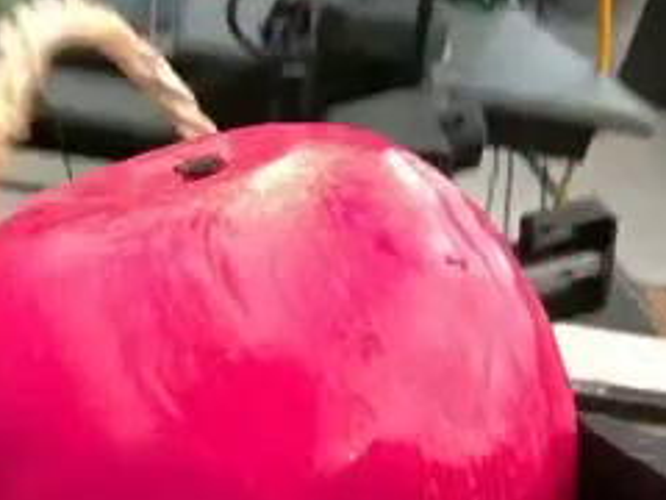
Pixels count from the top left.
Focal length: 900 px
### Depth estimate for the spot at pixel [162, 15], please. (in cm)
100.5 cm or so.

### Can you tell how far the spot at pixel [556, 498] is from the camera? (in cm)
Looks like 9.7 cm.

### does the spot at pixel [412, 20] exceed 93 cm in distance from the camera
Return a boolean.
false

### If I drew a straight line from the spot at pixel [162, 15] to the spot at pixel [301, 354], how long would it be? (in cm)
Somewhere around 98.1 cm.

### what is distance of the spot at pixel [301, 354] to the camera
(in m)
I'd estimate 0.083 m.

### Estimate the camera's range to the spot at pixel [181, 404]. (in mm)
The spot at pixel [181, 404] sits about 81 mm away.

